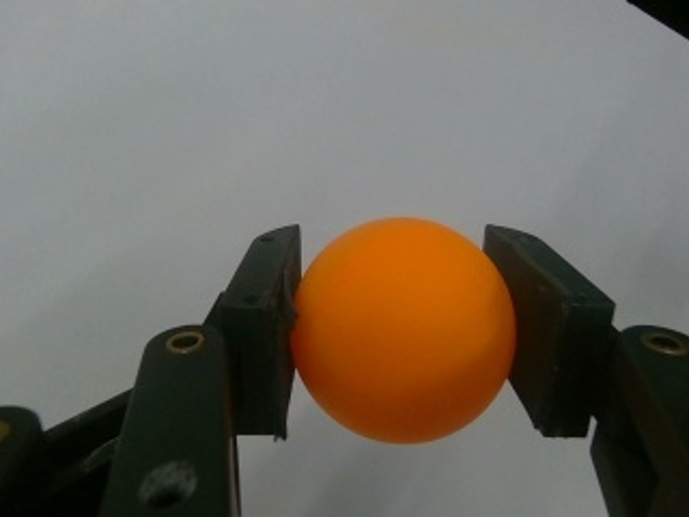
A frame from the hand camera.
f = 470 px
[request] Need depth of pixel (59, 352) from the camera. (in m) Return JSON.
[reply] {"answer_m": 0.152}
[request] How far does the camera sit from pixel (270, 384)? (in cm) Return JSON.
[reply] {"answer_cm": 8.0}
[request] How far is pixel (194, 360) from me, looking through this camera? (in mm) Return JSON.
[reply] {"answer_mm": 69}
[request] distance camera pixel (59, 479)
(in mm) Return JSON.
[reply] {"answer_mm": 63}
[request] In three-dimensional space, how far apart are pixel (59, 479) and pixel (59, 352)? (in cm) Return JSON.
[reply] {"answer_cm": 10.5}
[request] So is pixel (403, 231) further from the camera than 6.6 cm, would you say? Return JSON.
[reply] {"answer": true}
